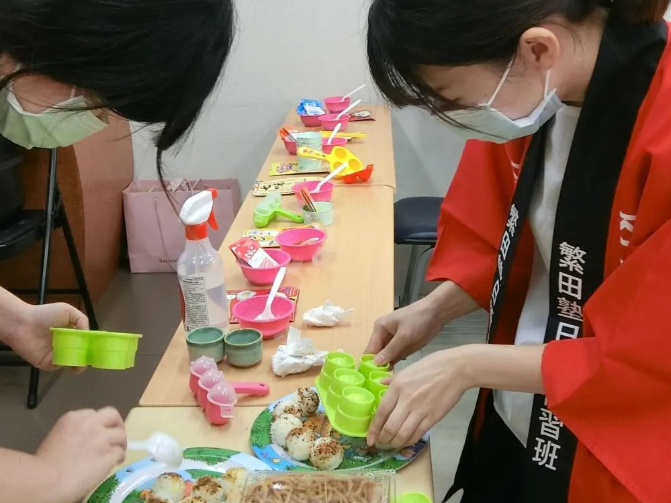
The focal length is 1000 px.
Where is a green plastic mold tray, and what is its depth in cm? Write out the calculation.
Location: (94, 349)
Opposite edges: (52, 346), (137, 350)
Span in pixels = √((137 − 52)² + (350 − 346)²) = 85 px
Physical span ≈ 10.5 cm
Depth = focal length × physical span / span in pixels = 1000 × 10.5 / 85 = 123.5 cm
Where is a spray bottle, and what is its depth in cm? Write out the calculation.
Location: (201, 268)
Opposite edges: (197, 193), (204, 325)
Span in pixels = √((204 − 197)² + (325 − 193)²) = 132 px
Physical span ≈ 20.1 cm
Depth = focal length × physical span / span in pixels = 1000 × 20.1 / 132 = 152.3 cm
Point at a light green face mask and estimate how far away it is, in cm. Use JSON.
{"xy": [43, 121], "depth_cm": 113.3}
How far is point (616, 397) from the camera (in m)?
1.109
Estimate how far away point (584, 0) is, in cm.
114.4
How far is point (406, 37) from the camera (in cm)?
112.3
